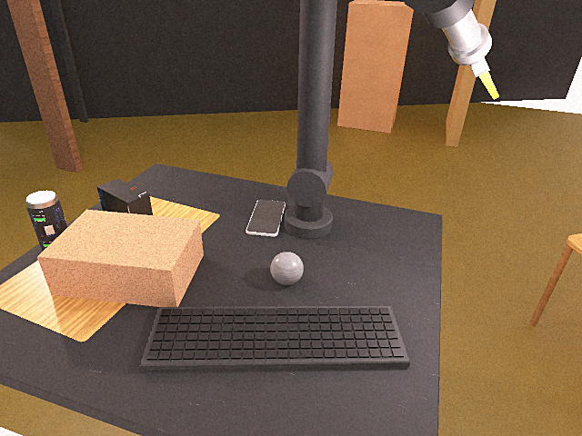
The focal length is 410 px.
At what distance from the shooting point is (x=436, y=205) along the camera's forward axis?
2671mm

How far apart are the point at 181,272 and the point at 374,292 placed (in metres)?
0.380

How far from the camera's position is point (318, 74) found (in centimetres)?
80.1

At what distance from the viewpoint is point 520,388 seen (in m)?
1.539

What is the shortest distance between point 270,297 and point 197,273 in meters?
0.168

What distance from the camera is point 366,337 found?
71.3 cm

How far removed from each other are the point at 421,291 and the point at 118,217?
642 mm

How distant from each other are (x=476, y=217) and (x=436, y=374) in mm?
2118

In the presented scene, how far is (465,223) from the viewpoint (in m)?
2.496

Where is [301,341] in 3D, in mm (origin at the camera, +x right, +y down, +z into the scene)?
(18, 208, 699)

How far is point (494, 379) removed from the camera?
1569mm

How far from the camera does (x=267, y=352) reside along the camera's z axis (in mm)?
676

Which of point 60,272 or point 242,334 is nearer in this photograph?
point 242,334

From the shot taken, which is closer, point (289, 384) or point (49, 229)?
point (289, 384)

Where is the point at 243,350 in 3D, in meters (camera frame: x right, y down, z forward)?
(-0.079, 0.218, 0.683)

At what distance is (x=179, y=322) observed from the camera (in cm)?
72.8

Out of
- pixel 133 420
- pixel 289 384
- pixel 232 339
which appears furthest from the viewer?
pixel 232 339
